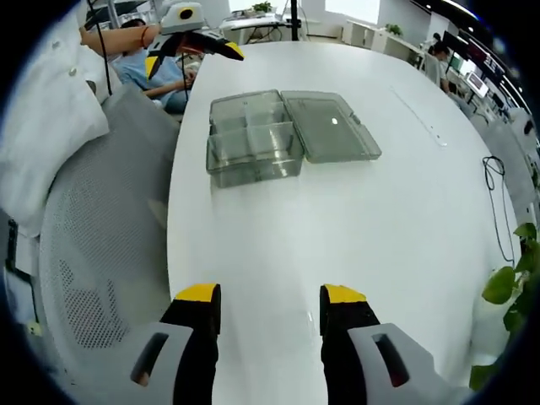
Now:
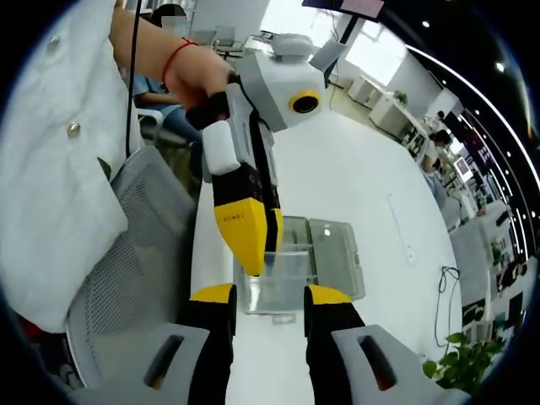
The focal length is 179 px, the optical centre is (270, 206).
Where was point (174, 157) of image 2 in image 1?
hidden
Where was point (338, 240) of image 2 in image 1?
[326, 106]
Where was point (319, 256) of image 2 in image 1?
[302, 118]
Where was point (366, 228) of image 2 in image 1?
[367, 105]
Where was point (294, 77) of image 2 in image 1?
out of view
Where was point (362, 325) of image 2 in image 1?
on the gripper
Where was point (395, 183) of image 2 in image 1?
[396, 79]
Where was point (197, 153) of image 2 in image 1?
hidden
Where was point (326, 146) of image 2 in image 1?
[306, 59]
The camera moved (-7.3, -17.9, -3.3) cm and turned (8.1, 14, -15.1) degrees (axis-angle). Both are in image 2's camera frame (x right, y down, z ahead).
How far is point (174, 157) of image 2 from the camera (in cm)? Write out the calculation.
In image 1: hidden, so can't triangulate
Estimated depth ≈ 113.5 cm
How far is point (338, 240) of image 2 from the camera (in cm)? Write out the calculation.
In image 1: (326, 106)
Lens distortion: too large to triangulate
Estimated depth ≈ 33.9 cm
